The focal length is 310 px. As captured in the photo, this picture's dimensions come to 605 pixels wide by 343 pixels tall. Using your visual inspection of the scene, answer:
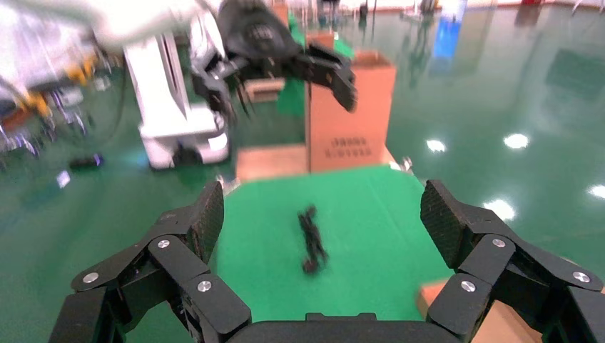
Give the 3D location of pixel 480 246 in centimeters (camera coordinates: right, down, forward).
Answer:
(5.4, 2.2, 9.5)

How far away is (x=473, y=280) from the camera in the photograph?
0.263ft

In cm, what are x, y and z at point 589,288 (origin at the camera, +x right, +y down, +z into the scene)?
(7.5, 3.0, 8.2)

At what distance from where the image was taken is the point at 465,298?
0.075 metres

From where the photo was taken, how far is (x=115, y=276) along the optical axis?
8.5 cm

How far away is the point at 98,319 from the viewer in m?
0.071

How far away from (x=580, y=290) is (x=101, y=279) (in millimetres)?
128

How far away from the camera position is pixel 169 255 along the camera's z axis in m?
0.091

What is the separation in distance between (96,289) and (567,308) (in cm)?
12.3

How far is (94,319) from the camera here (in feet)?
0.233

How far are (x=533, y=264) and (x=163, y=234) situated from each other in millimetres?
116

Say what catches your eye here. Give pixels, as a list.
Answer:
- cord (312, 244)

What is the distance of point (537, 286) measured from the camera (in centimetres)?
8.9

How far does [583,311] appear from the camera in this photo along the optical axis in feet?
0.248
